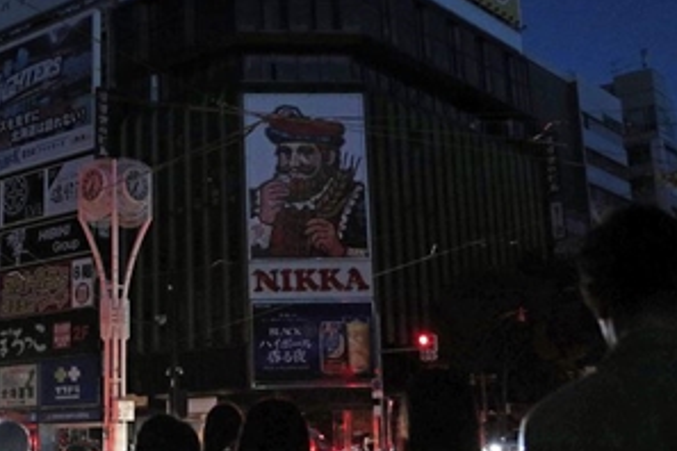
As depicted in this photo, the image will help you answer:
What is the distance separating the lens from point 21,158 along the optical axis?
5582 centimetres

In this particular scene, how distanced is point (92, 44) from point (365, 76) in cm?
1483

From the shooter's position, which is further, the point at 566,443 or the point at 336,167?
the point at 336,167

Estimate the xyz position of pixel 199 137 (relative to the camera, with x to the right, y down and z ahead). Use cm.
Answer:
(-734, -465, 5319)

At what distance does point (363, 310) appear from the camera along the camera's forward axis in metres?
49.1

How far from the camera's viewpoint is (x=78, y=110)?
53865mm

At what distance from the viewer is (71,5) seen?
56742mm

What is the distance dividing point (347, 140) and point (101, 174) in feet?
57.5

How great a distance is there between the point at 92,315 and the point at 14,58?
54.4ft

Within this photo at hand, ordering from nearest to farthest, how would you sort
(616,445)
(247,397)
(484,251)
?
(616,445) < (247,397) < (484,251)

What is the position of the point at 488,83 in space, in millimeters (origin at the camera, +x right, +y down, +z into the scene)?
(9013, -8756, 64479)

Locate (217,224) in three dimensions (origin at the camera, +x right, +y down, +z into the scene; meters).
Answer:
(-6.16, -0.06, 51.47)

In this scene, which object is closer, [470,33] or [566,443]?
[566,443]

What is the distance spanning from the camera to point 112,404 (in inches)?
1278

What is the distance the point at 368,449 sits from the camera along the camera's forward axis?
4817cm

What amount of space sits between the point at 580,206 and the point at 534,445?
73.3 m

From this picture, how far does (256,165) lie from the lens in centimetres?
4972

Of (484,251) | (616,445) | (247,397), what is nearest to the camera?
(616,445)

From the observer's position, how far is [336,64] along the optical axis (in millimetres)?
53564

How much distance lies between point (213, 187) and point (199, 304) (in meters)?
6.08

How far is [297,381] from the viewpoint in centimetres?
4799

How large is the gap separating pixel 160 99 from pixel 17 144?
8876mm

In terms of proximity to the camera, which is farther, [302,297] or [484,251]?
[484,251]
